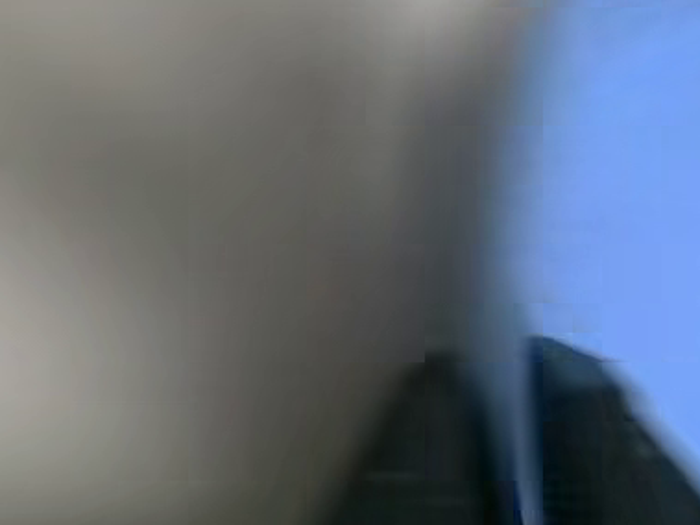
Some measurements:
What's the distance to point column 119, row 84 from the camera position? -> 10.1 cm.
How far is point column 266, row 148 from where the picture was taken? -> 10.8 cm.
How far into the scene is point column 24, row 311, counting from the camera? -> 8.5 cm.
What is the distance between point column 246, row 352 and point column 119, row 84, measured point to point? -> 3.9 cm.
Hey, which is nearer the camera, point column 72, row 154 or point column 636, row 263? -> Point column 72, row 154.
